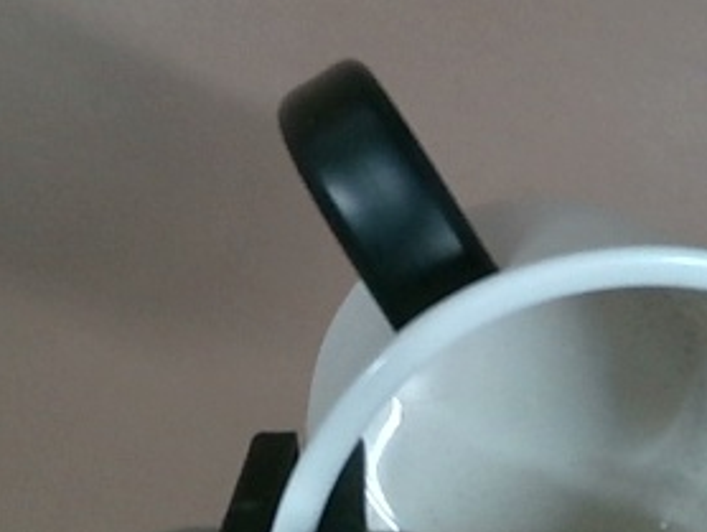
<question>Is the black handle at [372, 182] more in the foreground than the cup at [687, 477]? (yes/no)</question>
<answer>yes</answer>
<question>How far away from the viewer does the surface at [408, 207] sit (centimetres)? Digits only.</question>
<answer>13.3</answer>
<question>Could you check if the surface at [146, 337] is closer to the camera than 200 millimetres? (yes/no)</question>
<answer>no</answer>
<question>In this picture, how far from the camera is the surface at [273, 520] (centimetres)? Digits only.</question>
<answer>13.9</answer>
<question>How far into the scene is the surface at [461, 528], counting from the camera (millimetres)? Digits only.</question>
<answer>215</answer>
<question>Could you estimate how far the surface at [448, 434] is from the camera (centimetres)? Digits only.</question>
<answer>21.1</answer>
